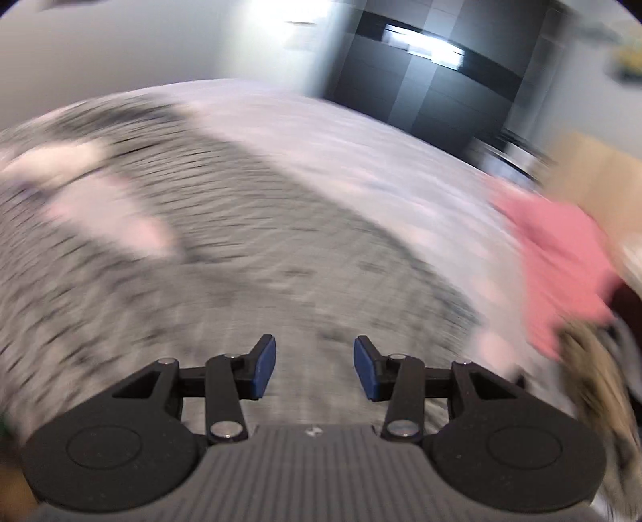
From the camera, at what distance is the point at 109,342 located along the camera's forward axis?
0.197 meters

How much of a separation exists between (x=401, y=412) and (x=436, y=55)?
257.7 cm

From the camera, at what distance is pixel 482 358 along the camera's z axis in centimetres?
31.3

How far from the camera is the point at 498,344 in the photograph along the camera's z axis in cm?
34.0

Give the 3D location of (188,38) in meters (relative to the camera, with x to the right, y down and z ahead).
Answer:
(-1.015, -1.850, 1.710)

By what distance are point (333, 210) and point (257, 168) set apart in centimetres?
15.7

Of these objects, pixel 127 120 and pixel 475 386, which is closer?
pixel 475 386

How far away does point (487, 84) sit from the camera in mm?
1737

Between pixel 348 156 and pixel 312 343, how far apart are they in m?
0.551

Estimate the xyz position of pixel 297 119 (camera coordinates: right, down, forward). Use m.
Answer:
(-0.056, -0.461, 0.840)

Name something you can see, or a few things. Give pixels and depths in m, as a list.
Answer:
- spread grey striped garment [281,249]: 0.347 m
- pink garment [562,257]: 0.547 m
- dark cabinet [441,80]: 1.865 m

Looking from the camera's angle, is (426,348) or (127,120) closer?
(426,348)

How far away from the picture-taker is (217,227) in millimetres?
343

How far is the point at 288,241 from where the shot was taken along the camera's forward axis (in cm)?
36.4

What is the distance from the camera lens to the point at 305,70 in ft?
6.929

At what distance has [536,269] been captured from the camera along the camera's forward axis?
1.851 feet

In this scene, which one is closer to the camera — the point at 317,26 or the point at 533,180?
the point at 533,180

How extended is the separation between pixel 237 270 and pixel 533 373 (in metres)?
0.403
